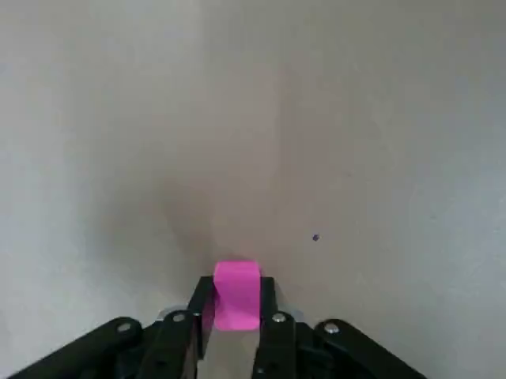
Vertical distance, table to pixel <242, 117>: 0 millimetres
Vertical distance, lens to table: 155 millimetres
